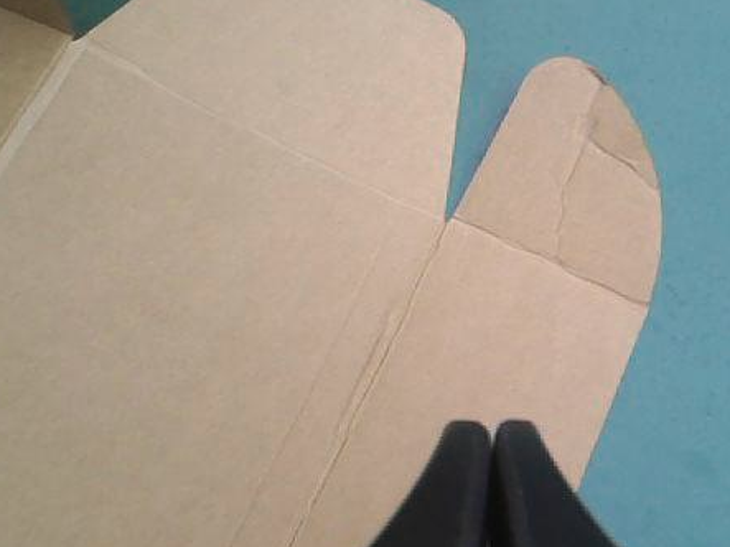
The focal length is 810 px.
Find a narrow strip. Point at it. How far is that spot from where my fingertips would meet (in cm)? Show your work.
Where the fingertips would meet: pixel (489, 479), depth: about 12.2 cm
Narrow strip: pixel (514, 338), depth: about 36.1 cm
Ahead = object depth - fingertip depth = 36.1 - 12.2 = 23.9 cm
Right of the fingertips: about 1.4 cm
Down from the fingertips: about 0.1 cm
Distance = sqrt(ahead^2 + right^2 + down^2) = sqrt(23.9^2 + 1.4^2 + 0.1^2) = 23.9 cm
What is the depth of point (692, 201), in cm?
38.4
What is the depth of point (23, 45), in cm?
36.6
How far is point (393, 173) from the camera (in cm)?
37.2
